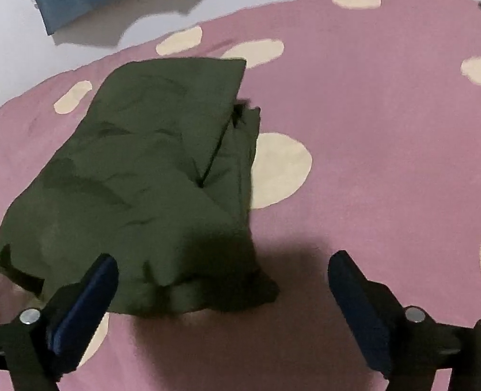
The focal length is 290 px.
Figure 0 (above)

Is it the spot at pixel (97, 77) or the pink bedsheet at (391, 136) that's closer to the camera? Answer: The pink bedsheet at (391, 136)
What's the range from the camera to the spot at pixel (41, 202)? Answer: About 21.4 cm
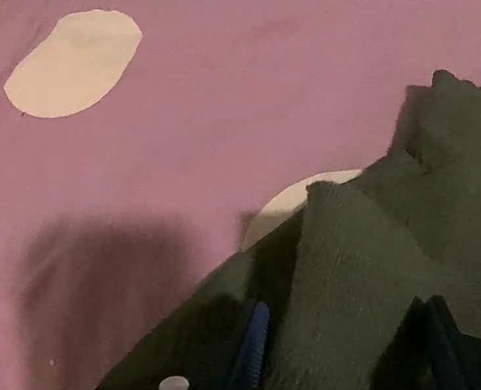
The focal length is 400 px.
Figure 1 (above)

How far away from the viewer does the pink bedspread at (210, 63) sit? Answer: About 23.1 cm
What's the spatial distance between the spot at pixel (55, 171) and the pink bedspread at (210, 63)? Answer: About 10.8 cm
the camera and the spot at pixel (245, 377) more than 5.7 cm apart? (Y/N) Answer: Y
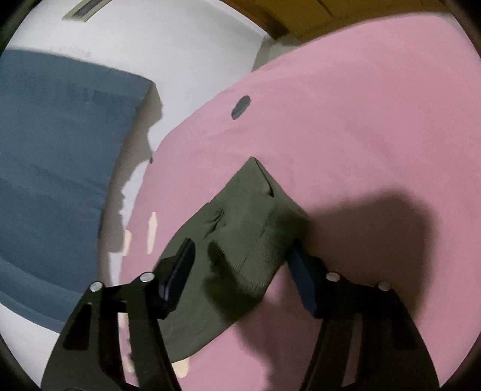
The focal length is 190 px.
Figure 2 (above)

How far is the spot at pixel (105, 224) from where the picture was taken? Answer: About 74.5 cm
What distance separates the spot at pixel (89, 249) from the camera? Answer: About 61.6 cm
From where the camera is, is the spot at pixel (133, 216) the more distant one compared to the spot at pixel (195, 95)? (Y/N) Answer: N
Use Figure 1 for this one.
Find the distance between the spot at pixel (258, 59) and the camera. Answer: About 23.1 cm
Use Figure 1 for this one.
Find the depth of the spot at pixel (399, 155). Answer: About 17.0 cm
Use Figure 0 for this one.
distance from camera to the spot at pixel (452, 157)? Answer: About 21.9 cm
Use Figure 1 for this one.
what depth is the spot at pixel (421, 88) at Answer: About 21.4 cm
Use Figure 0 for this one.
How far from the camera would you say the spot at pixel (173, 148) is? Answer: About 23.3 cm
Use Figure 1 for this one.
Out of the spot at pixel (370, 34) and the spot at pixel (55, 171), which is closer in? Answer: The spot at pixel (55, 171)
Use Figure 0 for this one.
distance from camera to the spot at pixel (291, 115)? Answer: About 31.0 cm
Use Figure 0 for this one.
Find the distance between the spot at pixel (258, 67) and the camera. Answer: About 38.6 cm
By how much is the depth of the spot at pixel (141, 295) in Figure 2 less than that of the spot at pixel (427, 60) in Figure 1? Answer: 16.5 cm
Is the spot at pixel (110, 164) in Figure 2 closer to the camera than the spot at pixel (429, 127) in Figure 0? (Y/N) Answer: N
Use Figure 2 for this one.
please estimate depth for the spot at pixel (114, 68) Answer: About 65.8 cm
